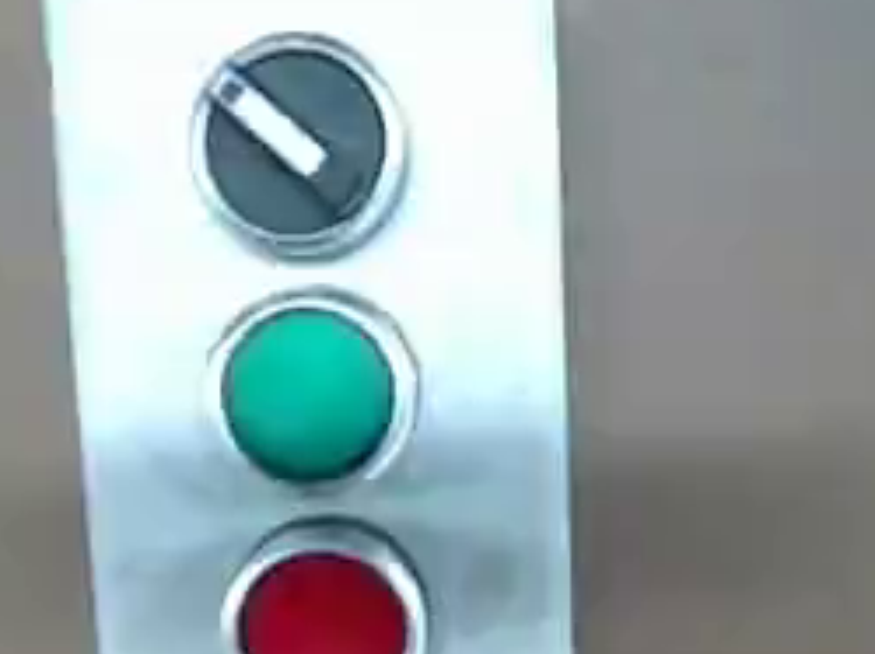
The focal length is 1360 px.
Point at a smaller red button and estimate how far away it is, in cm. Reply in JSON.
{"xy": [327, 631], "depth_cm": 18.8}
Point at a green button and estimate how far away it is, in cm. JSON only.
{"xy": [309, 393], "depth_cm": 18.5}
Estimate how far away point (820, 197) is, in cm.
25.0
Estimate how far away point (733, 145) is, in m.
0.249
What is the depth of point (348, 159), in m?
0.177
